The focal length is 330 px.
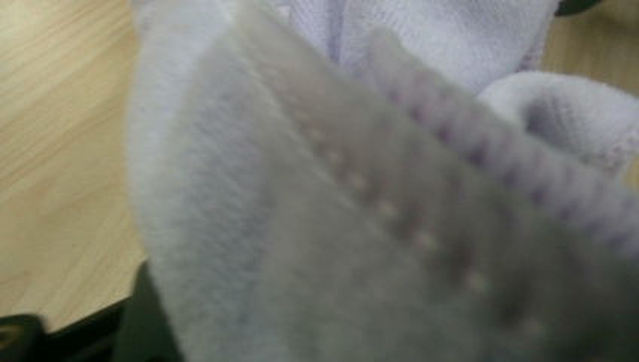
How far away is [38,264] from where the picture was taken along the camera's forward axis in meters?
0.120

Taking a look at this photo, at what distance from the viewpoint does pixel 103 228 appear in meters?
0.129

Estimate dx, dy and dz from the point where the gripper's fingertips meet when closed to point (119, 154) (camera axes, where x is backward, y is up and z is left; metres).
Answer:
(-0.028, 0.019, 0.096)

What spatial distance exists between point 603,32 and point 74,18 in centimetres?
35.1

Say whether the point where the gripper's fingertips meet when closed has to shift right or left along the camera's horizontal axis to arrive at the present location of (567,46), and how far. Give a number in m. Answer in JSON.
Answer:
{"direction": "right", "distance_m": 0.168}

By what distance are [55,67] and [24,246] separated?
0.085m

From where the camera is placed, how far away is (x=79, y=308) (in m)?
0.117

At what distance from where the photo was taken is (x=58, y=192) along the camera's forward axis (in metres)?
0.131

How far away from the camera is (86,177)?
13.5 centimetres

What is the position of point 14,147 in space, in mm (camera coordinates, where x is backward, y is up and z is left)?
(-134, 14, 126)

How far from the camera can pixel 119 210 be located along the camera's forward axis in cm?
13.3

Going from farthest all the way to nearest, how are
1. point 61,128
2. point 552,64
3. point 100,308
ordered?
point 552,64
point 61,128
point 100,308

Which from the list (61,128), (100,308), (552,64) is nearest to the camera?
(100,308)

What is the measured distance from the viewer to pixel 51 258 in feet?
0.397

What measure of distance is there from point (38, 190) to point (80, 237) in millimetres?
27

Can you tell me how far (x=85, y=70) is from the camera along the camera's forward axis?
15.4cm

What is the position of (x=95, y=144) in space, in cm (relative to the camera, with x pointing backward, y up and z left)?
(-14.1, 1.6, 9.7)

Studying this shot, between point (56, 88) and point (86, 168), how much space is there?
0.044m

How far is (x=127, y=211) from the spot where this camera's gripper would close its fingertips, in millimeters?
91

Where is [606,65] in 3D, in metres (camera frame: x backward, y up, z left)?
(-0.232, 0.083, -0.205)

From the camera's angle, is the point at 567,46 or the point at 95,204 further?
the point at 567,46

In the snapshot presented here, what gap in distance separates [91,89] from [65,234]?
0.068m

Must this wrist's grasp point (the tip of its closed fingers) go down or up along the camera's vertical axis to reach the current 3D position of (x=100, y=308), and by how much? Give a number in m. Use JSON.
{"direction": "down", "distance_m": 0.039}

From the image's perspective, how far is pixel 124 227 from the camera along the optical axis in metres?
0.130

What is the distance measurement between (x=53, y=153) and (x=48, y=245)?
0.040m

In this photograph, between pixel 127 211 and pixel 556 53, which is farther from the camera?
pixel 556 53
